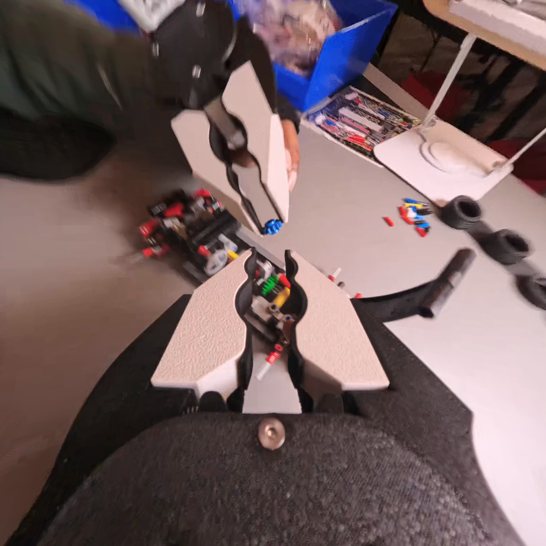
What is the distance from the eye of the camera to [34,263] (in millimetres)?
221

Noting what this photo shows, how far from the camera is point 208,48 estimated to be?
149mm

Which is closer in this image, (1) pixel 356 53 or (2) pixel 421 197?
(2) pixel 421 197

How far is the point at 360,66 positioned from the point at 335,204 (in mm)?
391

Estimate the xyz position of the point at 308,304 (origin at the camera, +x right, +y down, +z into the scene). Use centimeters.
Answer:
(1.4, 1.2, 9.1)

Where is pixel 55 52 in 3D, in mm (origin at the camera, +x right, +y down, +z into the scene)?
(-198, -201, 208)

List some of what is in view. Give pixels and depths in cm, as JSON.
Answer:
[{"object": "green gear", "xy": [269, 285], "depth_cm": 20.6}, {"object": "chassis", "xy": [204, 233], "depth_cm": 20.1}, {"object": "counter", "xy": [339, 236], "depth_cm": 28.3}]

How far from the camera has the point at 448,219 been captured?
31.0 centimetres

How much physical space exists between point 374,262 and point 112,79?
0.329 metres

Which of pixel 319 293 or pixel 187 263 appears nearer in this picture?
pixel 319 293

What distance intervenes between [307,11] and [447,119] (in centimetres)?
186.6

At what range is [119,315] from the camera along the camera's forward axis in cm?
20.8

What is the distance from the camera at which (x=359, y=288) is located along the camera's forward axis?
25.1 centimetres

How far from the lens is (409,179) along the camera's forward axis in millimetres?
349

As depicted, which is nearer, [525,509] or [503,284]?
[525,509]

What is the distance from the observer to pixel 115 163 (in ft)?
0.965

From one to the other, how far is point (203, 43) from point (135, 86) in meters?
0.118

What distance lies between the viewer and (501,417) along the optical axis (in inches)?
7.94
